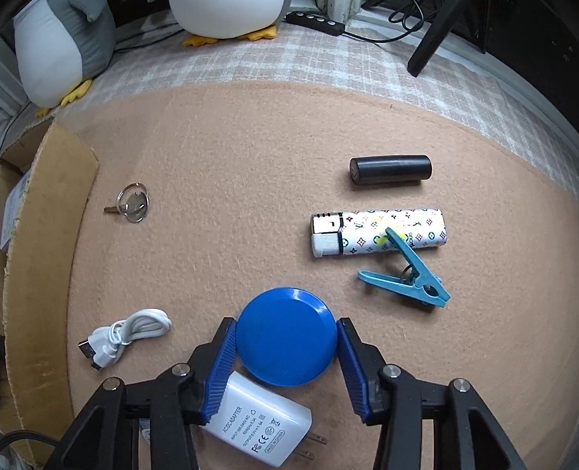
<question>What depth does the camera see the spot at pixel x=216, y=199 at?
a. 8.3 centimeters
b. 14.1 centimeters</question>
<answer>b. 14.1 centimeters</answer>
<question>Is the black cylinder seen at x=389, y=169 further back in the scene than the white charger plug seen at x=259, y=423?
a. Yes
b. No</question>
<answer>a. Yes</answer>
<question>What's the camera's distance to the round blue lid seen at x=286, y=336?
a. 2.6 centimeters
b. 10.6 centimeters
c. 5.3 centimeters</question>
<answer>b. 10.6 centimeters</answer>
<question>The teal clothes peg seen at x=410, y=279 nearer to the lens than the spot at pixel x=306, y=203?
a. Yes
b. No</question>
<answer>a. Yes</answer>
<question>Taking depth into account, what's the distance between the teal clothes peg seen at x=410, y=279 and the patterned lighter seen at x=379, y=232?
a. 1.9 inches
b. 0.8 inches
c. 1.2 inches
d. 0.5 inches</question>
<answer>c. 1.2 inches</answer>
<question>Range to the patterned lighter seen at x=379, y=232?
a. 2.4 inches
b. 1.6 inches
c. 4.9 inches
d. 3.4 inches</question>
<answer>c. 4.9 inches</answer>
